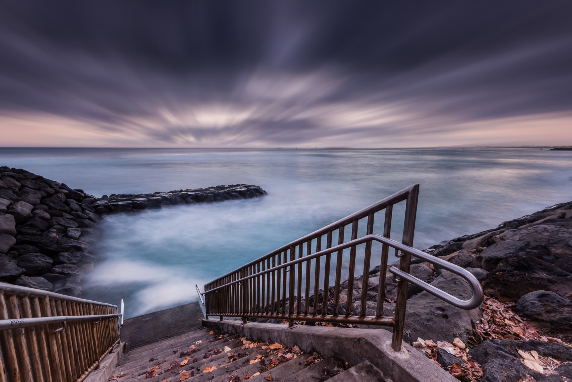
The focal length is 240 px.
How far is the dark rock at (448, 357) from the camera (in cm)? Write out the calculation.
Opposite edges: (437, 349), (462, 363)
True size ~ 27.6 cm
Size in the image = sqrt((462 - 437)**2 + (363 - 349)**2) = 29 px
Depth = focal length * true size / size in the image = 240 * 27.6 / 29 = 228.4 cm
